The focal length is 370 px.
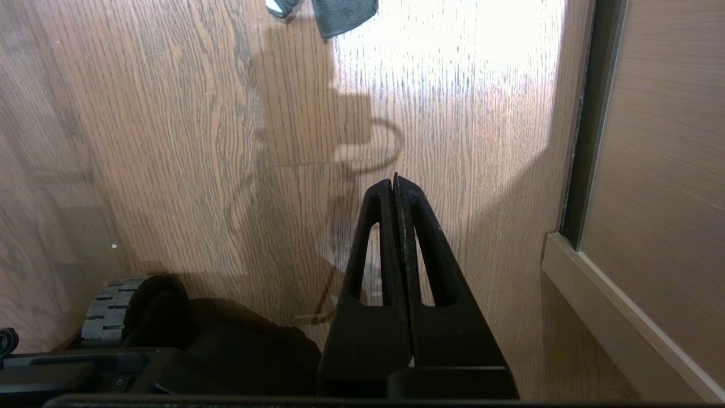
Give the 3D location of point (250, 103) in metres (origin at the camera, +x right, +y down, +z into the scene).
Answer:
(-0.130, -0.117, 0.438)

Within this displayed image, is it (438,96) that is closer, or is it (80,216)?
(438,96)

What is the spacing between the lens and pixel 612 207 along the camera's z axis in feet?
1.228

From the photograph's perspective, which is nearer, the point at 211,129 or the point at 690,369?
the point at 690,369

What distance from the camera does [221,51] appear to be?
416 mm

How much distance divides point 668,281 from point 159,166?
562 millimetres

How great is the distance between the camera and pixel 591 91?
400mm

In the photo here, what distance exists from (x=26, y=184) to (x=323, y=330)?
458 millimetres

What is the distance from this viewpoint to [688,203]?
279 millimetres

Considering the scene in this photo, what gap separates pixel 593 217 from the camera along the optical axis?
412mm

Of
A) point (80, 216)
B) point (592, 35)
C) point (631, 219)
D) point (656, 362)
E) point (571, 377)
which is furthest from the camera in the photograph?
point (571, 377)

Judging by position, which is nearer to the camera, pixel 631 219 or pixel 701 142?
pixel 701 142

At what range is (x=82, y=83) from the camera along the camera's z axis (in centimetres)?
43.0

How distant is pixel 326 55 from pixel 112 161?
1.008ft

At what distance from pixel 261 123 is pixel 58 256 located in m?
0.374

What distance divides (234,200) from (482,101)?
343mm

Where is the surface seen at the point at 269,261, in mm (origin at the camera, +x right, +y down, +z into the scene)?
(-128, 86, 525)

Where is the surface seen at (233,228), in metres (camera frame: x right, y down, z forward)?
(-0.173, 0.037, 0.505)

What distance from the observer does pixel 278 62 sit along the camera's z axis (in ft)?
1.378

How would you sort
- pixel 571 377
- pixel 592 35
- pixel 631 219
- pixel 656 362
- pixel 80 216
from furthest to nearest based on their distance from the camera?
pixel 571 377, pixel 80 216, pixel 592 35, pixel 631 219, pixel 656 362

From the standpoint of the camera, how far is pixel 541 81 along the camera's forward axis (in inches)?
16.93

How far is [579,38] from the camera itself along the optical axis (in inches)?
16.22

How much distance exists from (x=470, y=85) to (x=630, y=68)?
158 millimetres
